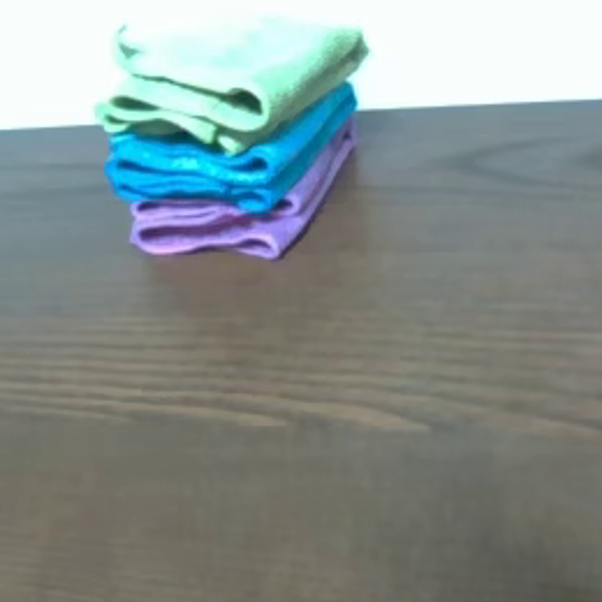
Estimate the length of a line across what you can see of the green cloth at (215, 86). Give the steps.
True size ~ 12.4 cm
Endpoints: (121, 86), (334, 86)
Size in the image = 334 - 121 = 213 px
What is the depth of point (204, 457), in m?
0.328
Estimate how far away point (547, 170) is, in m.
0.483
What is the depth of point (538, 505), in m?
0.288
